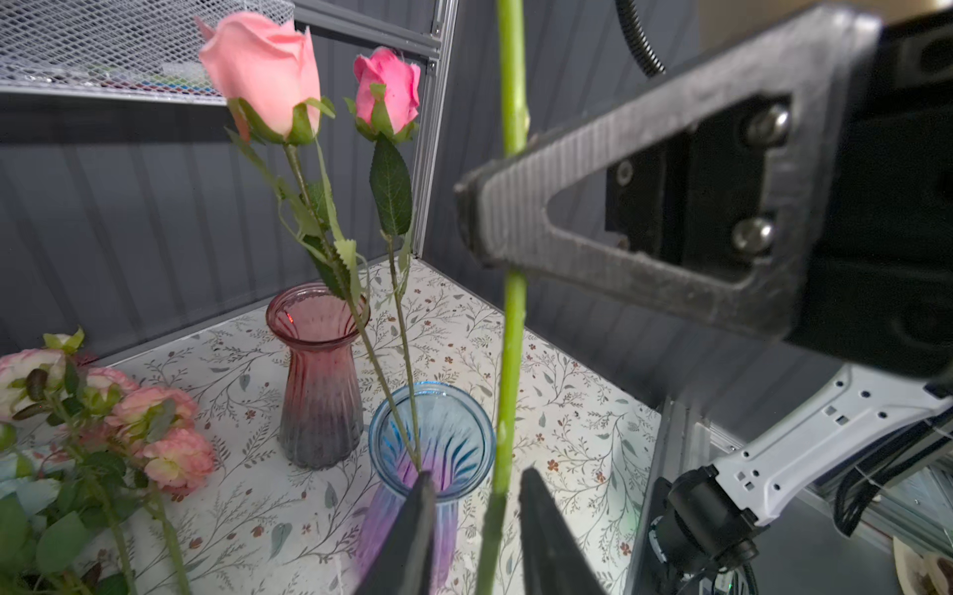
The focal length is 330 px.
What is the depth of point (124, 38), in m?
0.339
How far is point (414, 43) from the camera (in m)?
0.663
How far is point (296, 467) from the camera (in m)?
0.432
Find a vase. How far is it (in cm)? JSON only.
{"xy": [309, 319], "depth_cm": 37.7}
